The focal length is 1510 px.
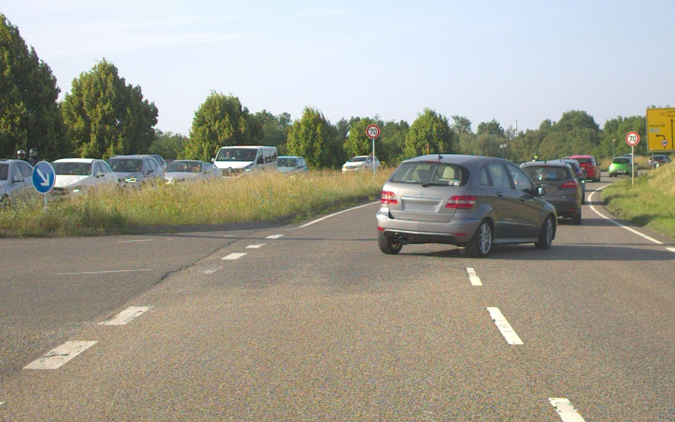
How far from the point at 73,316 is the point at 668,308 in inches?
240

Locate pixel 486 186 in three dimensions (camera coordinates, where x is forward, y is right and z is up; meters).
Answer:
(23.34, 2.31, 0.37)

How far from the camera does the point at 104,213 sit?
28827 mm

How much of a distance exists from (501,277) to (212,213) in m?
12.5

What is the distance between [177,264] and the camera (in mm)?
21297

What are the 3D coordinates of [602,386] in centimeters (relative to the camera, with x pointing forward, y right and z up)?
(1017, 178, -117)

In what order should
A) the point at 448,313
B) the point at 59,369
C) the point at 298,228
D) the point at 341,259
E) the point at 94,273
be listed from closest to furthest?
1. the point at 59,369
2. the point at 448,313
3. the point at 94,273
4. the point at 341,259
5. the point at 298,228

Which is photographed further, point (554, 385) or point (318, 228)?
point (318, 228)

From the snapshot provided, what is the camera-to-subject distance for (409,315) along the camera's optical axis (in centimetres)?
1478

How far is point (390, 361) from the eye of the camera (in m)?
11.3

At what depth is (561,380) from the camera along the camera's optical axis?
34.4ft

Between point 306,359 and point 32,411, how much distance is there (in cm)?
280

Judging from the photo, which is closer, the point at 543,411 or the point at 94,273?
the point at 543,411

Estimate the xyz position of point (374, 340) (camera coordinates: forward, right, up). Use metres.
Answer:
(12.80, 0.31, -1.08)

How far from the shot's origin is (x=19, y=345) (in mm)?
12152

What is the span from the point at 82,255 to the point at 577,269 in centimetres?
741

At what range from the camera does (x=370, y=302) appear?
15941mm

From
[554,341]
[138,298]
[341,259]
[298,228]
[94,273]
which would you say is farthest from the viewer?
[298,228]

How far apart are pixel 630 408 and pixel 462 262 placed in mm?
13009

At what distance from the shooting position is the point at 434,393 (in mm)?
9896

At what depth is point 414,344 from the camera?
12.5 metres

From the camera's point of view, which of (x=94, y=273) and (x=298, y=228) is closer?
(x=94, y=273)

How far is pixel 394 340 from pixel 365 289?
4779mm
